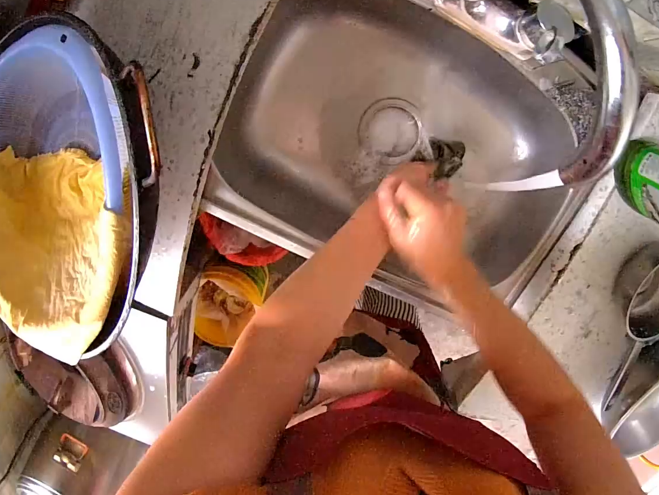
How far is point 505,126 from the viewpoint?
0.51 m

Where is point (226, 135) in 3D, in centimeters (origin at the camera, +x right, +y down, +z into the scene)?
(-17.2, -18.2, 55.0)

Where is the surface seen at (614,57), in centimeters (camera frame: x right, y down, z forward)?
(12.5, -9.3, 10.8)

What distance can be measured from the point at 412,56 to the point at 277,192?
0.31 meters

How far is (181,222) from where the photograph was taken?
1.418ft

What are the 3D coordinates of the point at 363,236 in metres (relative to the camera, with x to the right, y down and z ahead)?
(0.040, -0.014, 0.428)

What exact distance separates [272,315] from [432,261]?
193 mm

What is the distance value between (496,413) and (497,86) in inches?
21.30

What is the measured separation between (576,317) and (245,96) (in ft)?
2.01

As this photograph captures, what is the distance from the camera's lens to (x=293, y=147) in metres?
0.56

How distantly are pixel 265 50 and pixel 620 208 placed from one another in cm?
54.8

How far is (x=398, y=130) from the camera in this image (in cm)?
54.2

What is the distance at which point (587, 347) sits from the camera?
0.46 meters

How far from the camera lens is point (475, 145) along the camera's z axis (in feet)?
1.72

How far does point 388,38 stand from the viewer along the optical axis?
0.46 meters

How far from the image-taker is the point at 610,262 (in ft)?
1.30

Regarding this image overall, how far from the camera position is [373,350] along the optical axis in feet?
1.78
